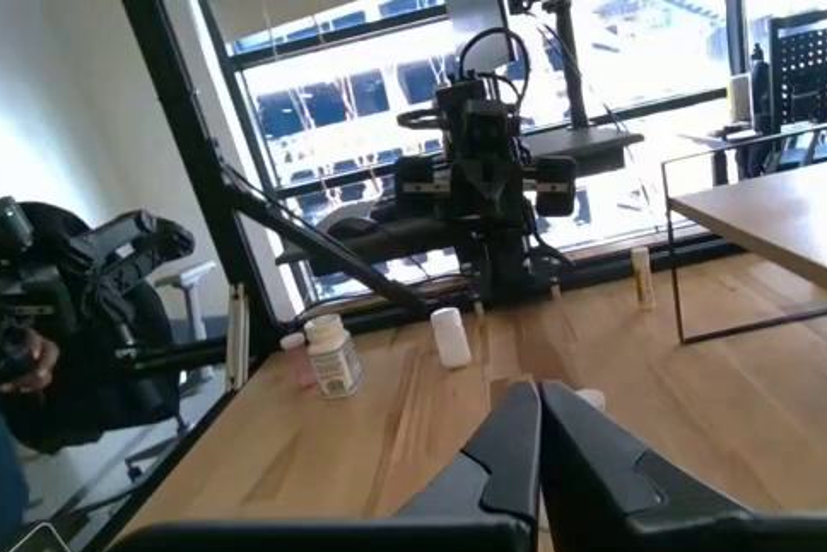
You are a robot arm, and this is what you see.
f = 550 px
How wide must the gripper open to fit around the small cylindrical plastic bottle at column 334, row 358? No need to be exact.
5 centimetres
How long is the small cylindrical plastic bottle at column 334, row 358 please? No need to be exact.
9 centimetres
